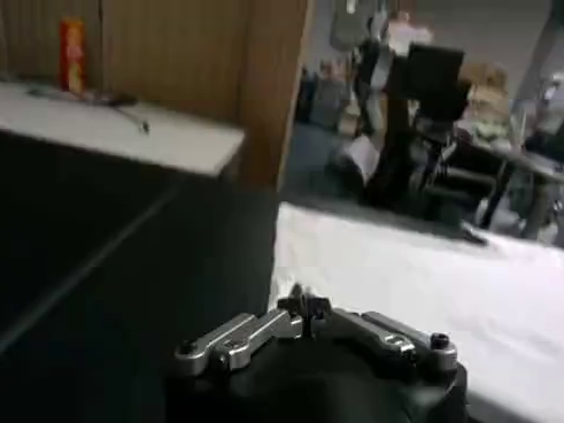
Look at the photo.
> Does the camera see the T-shirt near 471,299 from a shorter distance than the surface at 376,113? (Y/N)
Y
> Please report the distance between the lens and the surface at 209,266. (Unit: centimeters) Roughly is fine.
45 cm
> What's nearer the camera in this picture, the surface at 82,100 or the surface at 56,151?
The surface at 56,151
> Range to the surface at 85,83? (Unit: centimeters) Roughly is fine.
139 cm
